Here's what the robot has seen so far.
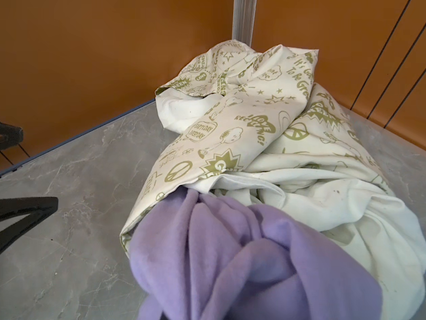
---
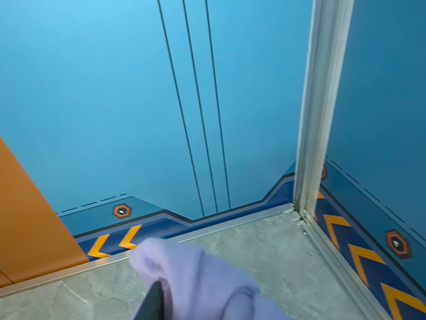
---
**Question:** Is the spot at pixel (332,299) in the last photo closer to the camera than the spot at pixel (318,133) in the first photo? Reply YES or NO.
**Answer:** NO

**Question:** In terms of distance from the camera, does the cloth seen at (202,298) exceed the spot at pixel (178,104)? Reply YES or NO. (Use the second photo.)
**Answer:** NO

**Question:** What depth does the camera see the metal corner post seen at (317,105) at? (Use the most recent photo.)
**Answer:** around 48.2 cm

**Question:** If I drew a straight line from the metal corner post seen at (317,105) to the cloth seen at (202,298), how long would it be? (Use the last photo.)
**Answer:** around 47.7 cm

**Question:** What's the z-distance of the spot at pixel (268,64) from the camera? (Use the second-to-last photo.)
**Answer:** around 34.8 cm

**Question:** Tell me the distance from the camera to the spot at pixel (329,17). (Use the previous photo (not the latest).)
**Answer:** around 50.1 cm

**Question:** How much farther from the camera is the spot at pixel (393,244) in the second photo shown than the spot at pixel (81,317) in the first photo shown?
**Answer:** 14.8 cm

